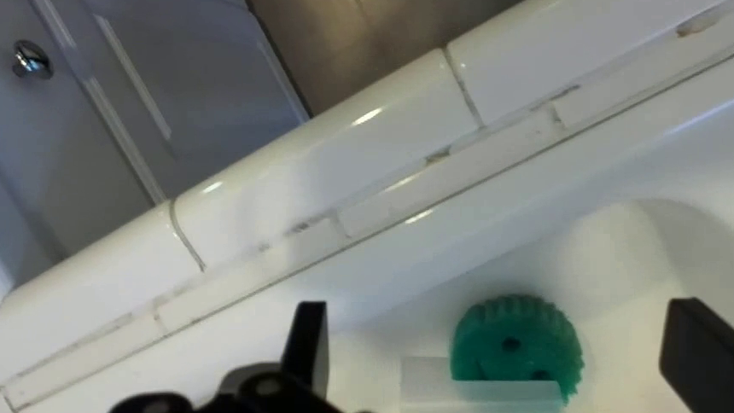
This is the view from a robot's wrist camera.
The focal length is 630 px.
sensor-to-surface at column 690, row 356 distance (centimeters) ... 14.2
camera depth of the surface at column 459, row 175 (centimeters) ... 28.6
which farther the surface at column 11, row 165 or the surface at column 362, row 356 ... surface at column 362, row 356
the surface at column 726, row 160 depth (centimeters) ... 27.9
